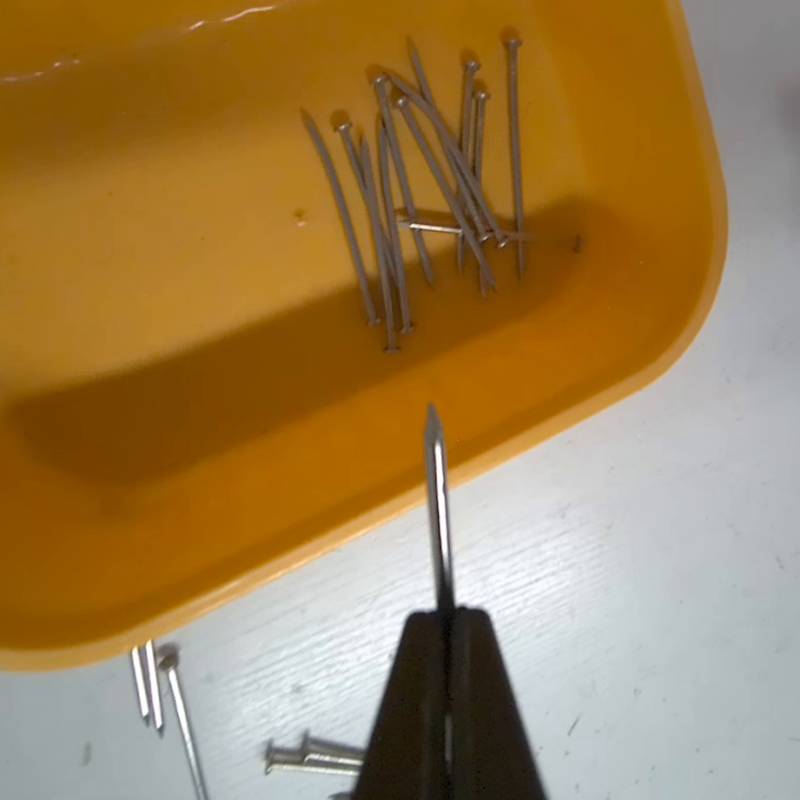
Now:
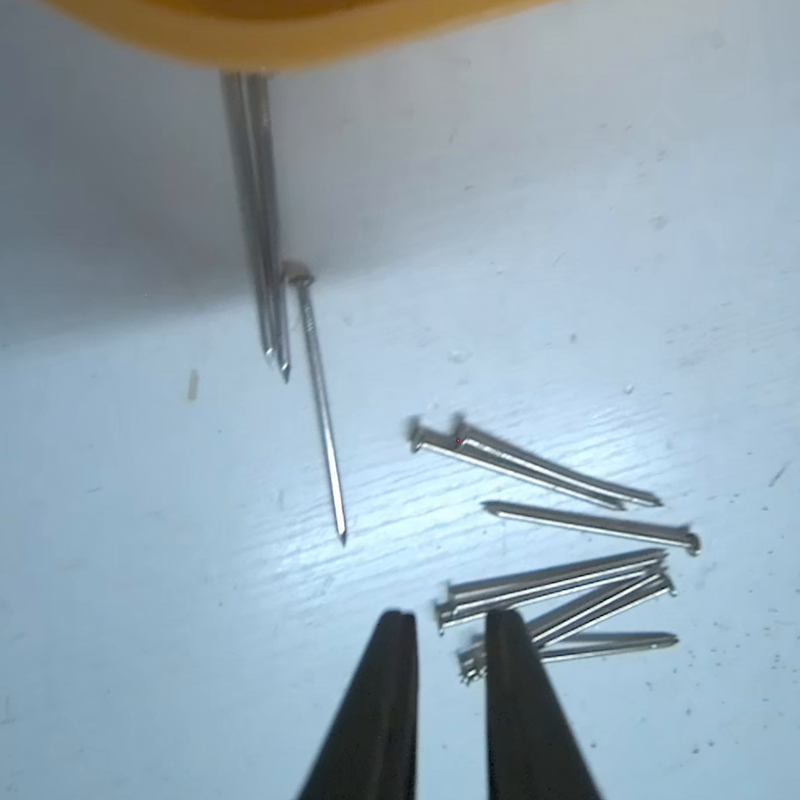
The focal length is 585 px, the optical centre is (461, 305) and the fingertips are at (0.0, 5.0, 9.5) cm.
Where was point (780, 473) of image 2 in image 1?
[575, 724]
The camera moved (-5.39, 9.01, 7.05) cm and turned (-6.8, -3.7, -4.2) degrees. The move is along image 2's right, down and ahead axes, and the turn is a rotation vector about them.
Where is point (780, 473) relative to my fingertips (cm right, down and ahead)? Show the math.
Same point in image 1: (575, 724)
Lens distortion: small
Without the rotation = (575, 724) rotated by (6.8, 3.7, 4.2) degrees = (578, 639)
Shift in x = 578 - 780 = -202 px
Pixels from centre = 578 - 461 = 117 px
Depth = (focal length × move right - pixels from centre × move ahead) / shift = (585 × (-5.39) - 117 × 7.05) / (-202) = (-3153.15 - 824.85) / (-202) = -3978 / (-202) = 19.7 cm
Right of the camera ≈ 10.8 cm
Down from the camera ≈ 5.3 cm
From the fingertips = (right, down, depth) - fingertips = (10.8, 5.3, 19.7) - (0.0, 5.0, 9.5) = (10.8, 0.3, 10.2) cm
Between the fingers? no
